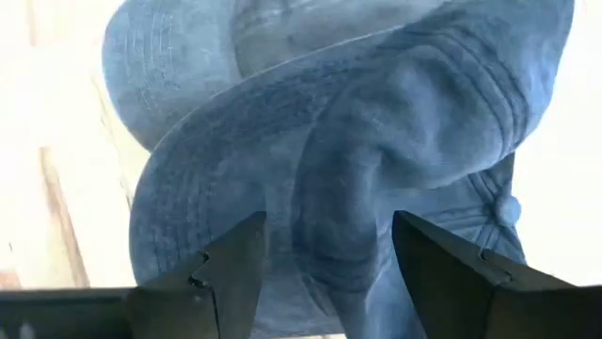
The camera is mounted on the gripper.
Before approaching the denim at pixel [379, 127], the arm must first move 0.01 meters to the right and 0.03 meters up.
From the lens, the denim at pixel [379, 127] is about 0.10 meters away.
